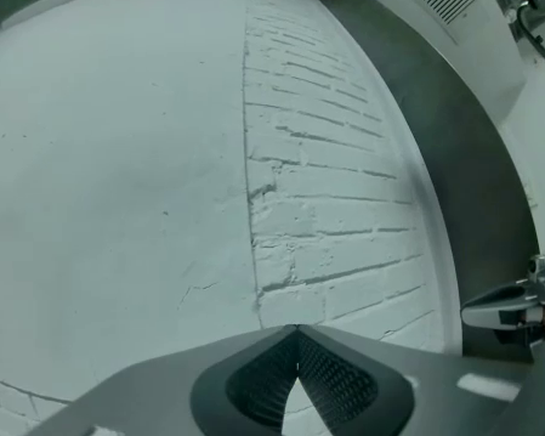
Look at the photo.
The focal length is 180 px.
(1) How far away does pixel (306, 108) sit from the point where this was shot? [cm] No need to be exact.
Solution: Approximately 34 centimeters.
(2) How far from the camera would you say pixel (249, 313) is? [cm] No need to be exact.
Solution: Looks like 20 centimeters.
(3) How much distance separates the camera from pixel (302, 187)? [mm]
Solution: Its depth is about 275 millimeters.
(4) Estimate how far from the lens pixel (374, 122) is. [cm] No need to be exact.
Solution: 40 centimeters.
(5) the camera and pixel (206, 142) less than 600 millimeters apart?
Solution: Yes
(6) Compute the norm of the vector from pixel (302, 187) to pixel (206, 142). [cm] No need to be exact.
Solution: approx 15 centimeters
